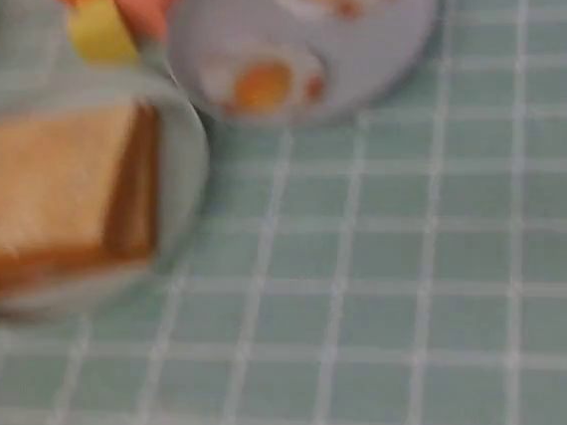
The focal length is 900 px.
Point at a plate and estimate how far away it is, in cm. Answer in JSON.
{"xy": [230, 14], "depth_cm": 62.8}
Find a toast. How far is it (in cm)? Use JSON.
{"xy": [26, 213], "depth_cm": 50.2}
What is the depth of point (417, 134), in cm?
54.6
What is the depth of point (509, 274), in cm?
47.9
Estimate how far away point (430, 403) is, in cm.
44.7
